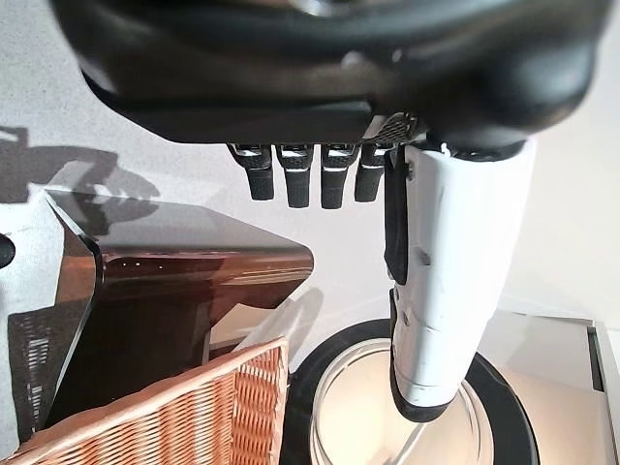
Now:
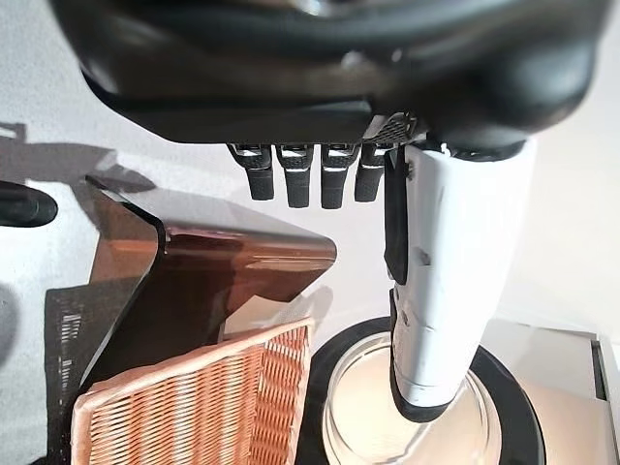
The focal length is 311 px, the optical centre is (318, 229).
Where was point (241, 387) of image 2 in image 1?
[213, 415]
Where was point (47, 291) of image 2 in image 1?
[9, 316]
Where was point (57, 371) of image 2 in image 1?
[27, 399]
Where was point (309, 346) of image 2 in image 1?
[284, 367]
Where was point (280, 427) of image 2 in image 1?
[258, 453]
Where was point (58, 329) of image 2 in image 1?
[25, 355]
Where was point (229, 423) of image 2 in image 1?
[202, 454]
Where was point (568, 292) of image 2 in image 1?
[564, 279]
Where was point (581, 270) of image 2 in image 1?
[577, 257]
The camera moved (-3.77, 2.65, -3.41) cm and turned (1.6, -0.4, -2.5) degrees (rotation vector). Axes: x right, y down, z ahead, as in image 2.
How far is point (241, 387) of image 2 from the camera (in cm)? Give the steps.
Match in image 1: (213, 415)
Lens distortion: small
Corrected for the turn = (213, 415) rotated by (-1.6, 0.4, 2.5) degrees = (205, 422)
Disparity in x = 205 − 241 = -36 px
Pixels from centre = 205 − 318 = -113 px
Depth = (focal length × move right − pixels from centre × move ahead) ÷ disparity = (311 × (-3.77) − (-113) × (-3.41)) ÷ (-36) = (-1172.47 − 385.33) ÷ (-36) = -1557.8 ÷ (-36) = 43.3 cm
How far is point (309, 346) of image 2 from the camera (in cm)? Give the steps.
Match in image 1: (284, 367)
Lens distortion: small
Corrected for the turn = (284, 367) rotated by (-1.6, 0.4, 2.5) degrees = (280, 376)
Disparity in y = 376 − 346 = 30 px
Pixels from centre = 376 − 229 = 147 px
Depth = (focal length × move down − pixels from centre × move ahead) ÷ disparity = (311 × 2.65 − 147 × (-3.41)) ÷ 30 = (824.15 − (-501.27)) ÷ 30 = 1325.42 ÷ 30 = 44.2 cm
